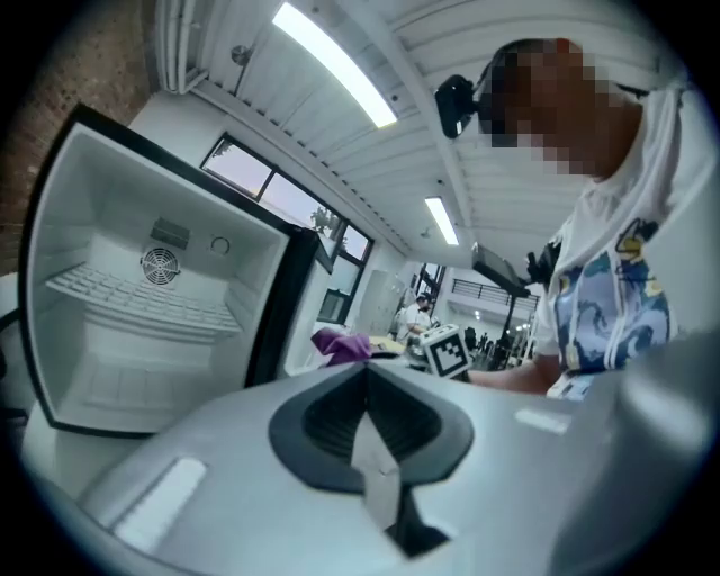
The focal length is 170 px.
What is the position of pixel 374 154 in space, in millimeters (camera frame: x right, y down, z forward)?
(151, -1421, 1623)

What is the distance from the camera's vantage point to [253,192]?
183.0 cm

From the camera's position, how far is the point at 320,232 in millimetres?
2675

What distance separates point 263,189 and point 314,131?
970mm

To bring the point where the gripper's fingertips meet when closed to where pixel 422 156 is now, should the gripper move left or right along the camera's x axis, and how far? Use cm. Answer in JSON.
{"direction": "right", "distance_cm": 60.8}

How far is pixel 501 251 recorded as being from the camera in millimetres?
2407

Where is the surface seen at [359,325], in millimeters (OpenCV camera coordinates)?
(-18, 799, 3137)

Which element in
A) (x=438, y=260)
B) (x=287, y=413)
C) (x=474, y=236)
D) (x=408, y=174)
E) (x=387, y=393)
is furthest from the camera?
(x=438, y=260)

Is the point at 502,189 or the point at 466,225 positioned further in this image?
the point at 466,225

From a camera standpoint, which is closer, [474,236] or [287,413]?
[287,413]

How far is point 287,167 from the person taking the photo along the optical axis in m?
1.928

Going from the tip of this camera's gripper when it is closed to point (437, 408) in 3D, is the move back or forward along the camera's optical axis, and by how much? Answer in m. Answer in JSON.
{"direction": "back", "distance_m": 0.053}

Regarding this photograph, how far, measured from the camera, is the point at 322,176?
2083 millimetres

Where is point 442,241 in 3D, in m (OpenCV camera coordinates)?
(1.562, -0.796, 3.012)

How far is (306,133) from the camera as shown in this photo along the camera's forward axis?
153.1cm

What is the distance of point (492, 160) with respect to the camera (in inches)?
42.74

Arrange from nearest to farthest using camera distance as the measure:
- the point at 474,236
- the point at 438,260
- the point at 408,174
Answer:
1. the point at 408,174
2. the point at 474,236
3. the point at 438,260

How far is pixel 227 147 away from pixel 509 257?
14.773ft

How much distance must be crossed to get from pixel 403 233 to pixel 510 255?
2.045 meters

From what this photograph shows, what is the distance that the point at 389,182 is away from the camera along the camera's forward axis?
200.8 centimetres

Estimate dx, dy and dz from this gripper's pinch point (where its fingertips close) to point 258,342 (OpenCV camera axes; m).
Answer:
(-0.180, 0.047, 0.144)

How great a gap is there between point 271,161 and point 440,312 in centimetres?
447.6

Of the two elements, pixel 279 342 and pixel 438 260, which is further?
pixel 438 260

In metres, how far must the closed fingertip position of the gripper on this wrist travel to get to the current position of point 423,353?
0.161

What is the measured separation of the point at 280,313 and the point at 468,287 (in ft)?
15.127

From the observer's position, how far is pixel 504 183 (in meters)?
1.247

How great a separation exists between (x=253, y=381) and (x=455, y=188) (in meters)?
2.004
